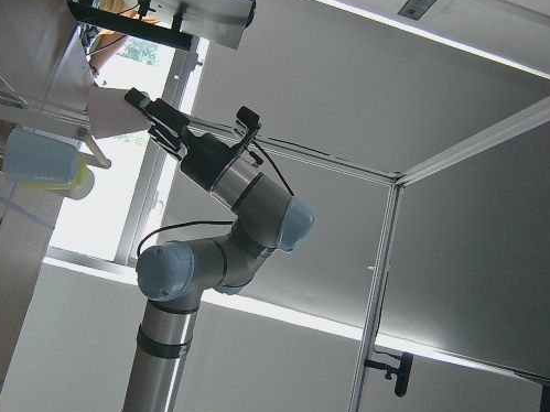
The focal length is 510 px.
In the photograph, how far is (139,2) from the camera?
1230 millimetres

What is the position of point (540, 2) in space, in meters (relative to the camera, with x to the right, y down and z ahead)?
(1.294, -0.992, 2.541)

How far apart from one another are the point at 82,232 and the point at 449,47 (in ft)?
7.583

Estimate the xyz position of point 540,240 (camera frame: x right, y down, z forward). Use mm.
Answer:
(1505, 197, 2956)

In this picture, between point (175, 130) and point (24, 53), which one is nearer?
point (175, 130)

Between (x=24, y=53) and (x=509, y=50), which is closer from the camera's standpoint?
(x=24, y=53)

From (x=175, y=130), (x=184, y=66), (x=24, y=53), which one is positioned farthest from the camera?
(x=184, y=66)

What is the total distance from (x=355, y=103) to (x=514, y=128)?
189.0cm

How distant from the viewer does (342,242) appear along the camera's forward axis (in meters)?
2.728

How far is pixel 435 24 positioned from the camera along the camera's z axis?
2.851 metres

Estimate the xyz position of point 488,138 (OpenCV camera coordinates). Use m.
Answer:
(0.453, -0.144, 1.105)

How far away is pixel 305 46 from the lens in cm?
285.3

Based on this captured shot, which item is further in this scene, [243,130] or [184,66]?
[184,66]

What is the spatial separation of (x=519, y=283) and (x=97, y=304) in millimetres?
2269

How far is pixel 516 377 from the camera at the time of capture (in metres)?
2.765

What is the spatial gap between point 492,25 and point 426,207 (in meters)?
1.011

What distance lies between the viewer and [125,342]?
8.020 feet

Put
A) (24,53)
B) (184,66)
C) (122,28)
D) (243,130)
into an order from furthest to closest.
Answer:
(184,66), (122,28), (24,53), (243,130)

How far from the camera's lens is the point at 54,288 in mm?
2428

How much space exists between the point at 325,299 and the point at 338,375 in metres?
0.384

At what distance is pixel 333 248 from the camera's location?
2717mm

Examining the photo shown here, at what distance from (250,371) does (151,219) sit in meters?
0.954

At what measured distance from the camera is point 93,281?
2.460 meters
